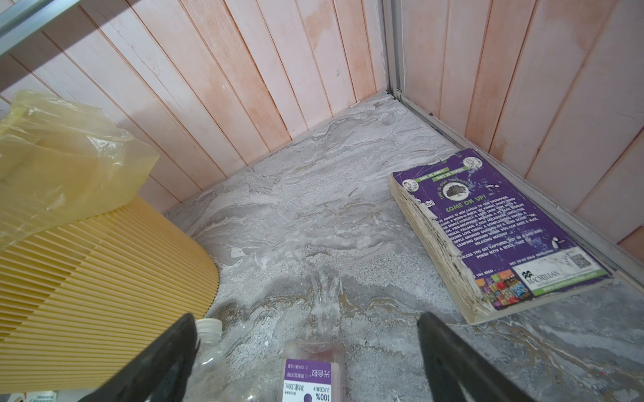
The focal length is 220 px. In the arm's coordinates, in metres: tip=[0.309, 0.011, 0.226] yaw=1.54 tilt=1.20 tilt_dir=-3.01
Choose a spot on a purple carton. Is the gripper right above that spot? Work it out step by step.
Purple carton: at (310, 376)
Where the gripper would land: (381, 370)
Offset right in the picture ≈ -0.067 m
Offset up in the picture ≈ -0.005 m
Picture right, in the arm's axes = (cos(yaw), sin(yaw)) = (cos(1.54), sin(1.54)) = (0.031, 1.000)
Picture up, in the arm's axes = (-sin(yaw), cos(yaw)) = (-1.000, 0.031)
Move = offset right · picture right + offset up · picture up = -0.067 · (0.031, 1.000) + (-0.005) · (-1.000, 0.031) = (0.003, -0.067) m
New position = tip + move = (0.309, 0.011) + (0.003, -0.067) = (0.312, -0.056) m
Distance to move = √(0.003² + (-0.067)²) = 0.067 m
Lined up (within 0.02 m)? 0.067 ≥ 0.02, so no
